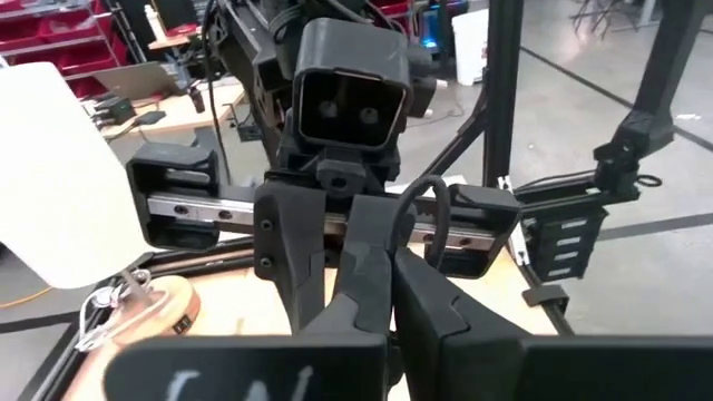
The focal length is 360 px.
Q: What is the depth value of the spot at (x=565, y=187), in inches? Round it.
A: Approximately 28 inches.
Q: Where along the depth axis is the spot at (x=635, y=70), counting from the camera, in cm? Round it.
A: Approximately 348 centimetres.
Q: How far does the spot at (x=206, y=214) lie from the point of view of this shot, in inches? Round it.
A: It's roughly 7 inches from the lens.
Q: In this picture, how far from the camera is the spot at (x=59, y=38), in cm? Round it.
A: That's 440 centimetres.
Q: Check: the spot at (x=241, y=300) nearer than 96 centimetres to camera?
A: yes
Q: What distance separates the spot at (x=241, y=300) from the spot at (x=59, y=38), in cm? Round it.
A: Best guess: 559 centimetres.
